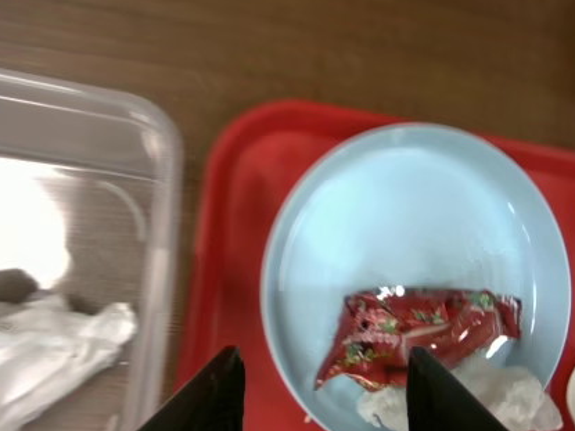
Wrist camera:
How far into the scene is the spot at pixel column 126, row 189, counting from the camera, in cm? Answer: 24.8 centimeters
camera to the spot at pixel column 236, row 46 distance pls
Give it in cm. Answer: 26.6 centimeters
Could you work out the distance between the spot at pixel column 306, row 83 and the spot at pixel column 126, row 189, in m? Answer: 0.119 meters
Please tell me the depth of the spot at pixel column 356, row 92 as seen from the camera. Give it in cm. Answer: 27.3 centimeters
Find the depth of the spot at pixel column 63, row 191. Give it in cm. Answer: 24.4 centimeters
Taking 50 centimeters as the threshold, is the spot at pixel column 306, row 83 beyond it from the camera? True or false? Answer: false
